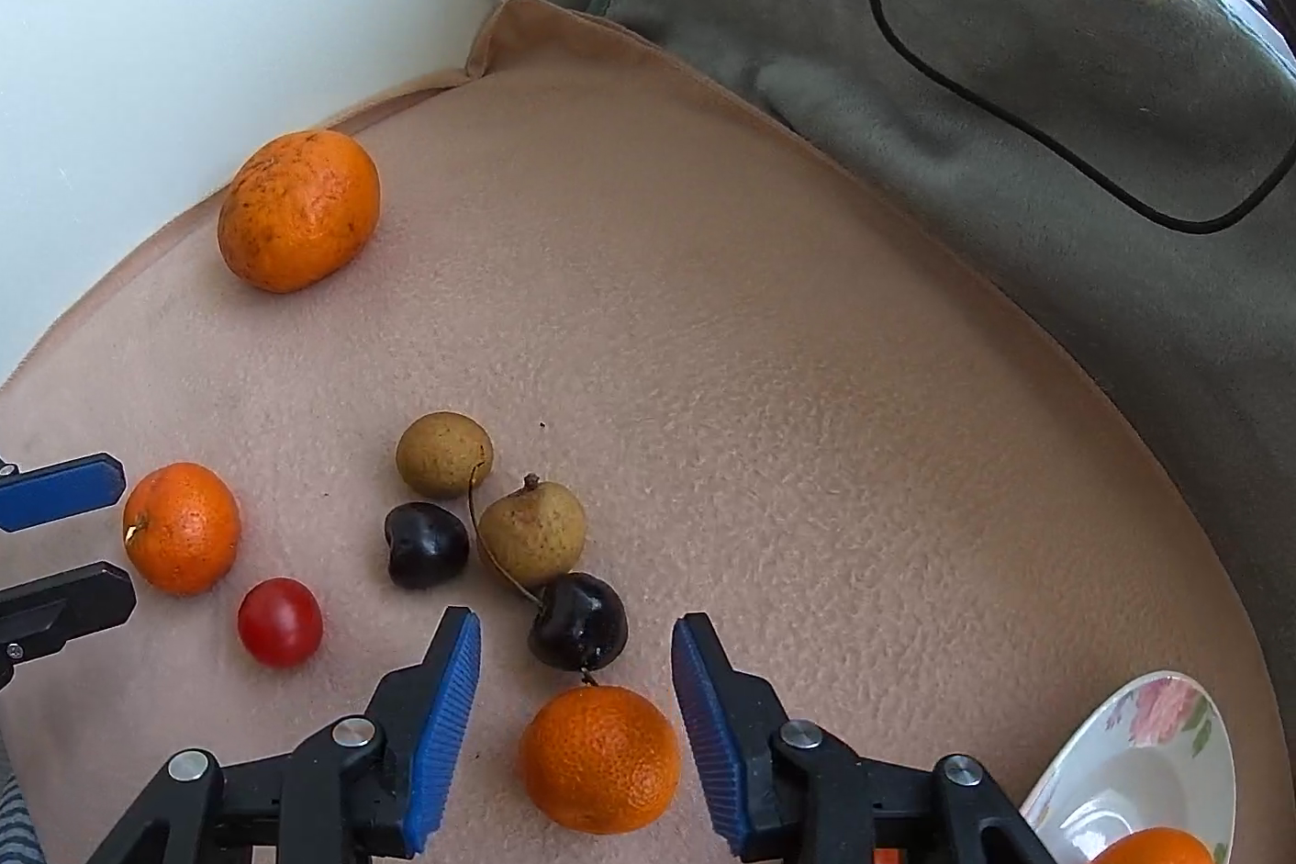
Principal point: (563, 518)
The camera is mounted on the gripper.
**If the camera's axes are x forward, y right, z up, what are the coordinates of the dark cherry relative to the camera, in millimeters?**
133, 2, -33

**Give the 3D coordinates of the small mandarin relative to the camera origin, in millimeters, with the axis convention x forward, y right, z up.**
106, 6, -57

